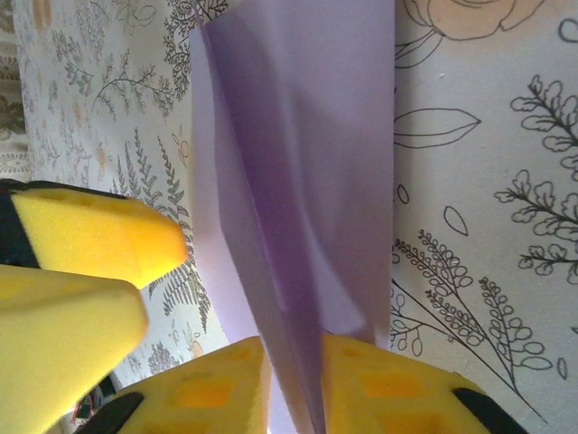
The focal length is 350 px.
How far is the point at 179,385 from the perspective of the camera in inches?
2.63

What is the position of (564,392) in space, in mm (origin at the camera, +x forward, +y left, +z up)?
(64, -50, -32)

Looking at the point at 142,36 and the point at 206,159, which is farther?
the point at 142,36

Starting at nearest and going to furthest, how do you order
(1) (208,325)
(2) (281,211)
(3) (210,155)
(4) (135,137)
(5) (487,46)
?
(5) (487,46), (2) (281,211), (3) (210,155), (1) (208,325), (4) (135,137)

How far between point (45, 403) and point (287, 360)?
0.061 meters

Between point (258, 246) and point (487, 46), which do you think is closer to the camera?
point (487, 46)

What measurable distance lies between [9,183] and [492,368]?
0.554 feet

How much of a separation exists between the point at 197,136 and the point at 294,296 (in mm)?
78

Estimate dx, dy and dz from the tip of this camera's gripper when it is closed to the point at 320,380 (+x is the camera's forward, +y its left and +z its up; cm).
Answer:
(1.1, -0.7, -1.3)

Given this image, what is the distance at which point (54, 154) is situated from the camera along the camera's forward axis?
365mm

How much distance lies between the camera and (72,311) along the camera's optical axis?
0.243ft

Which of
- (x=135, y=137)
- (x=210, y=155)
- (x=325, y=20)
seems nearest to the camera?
(x=325, y=20)

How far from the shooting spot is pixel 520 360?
69 millimetres

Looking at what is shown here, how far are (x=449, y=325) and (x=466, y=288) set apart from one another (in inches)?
0.40

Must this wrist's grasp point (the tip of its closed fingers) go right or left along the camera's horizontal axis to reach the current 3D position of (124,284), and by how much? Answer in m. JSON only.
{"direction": "left", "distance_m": 0.042}

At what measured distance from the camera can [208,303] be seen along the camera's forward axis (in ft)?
0.531

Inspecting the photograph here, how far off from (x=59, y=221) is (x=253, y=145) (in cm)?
7.8

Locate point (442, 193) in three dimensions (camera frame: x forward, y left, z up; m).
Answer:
(0.075, -0.032, 0.005)

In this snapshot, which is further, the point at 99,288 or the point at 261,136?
the point at 261,136

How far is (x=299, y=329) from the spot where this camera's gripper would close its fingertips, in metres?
0.015

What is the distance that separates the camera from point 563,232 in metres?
0.061

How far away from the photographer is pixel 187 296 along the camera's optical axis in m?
0.177

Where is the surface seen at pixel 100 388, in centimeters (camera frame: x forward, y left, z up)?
(33.0, 18.1, -16.2)

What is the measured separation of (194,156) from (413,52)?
0.328 feet

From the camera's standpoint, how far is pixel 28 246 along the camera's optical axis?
0.425 feet

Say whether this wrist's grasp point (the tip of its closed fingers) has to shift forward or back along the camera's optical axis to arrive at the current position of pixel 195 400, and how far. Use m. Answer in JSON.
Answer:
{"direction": "back", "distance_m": 0.026}

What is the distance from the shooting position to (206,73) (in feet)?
0.429
